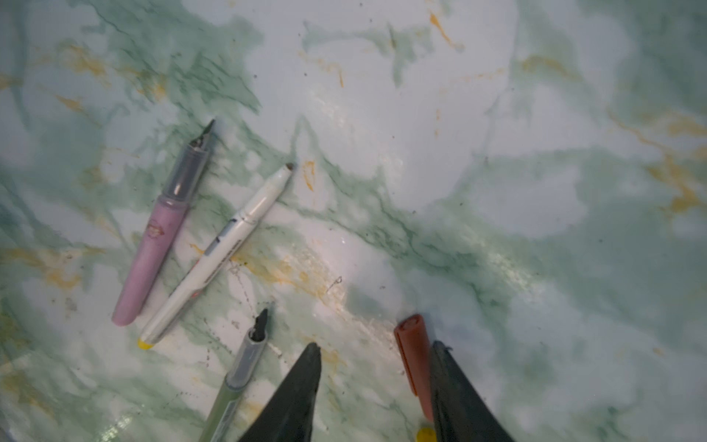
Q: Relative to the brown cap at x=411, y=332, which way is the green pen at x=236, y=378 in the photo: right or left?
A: Left.
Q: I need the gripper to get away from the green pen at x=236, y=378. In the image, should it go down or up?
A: Up.
